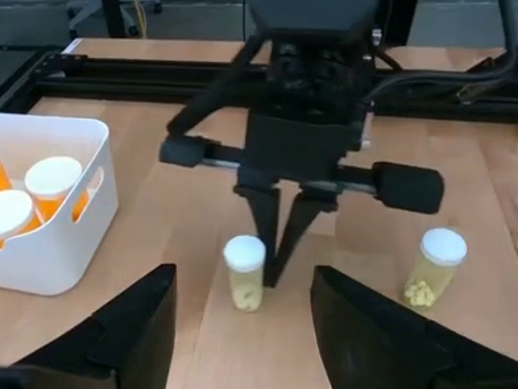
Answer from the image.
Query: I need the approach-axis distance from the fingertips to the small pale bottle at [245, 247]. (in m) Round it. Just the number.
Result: 0.16
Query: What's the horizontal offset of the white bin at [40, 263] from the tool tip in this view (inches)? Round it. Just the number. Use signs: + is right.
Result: -5
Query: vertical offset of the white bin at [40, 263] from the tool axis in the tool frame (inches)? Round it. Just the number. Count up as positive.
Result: -3
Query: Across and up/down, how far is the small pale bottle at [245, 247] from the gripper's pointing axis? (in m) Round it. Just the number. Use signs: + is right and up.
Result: (0.01, -0.06)
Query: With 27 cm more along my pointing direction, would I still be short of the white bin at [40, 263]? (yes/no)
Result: no
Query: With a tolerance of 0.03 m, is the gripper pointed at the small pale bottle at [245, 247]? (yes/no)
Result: no
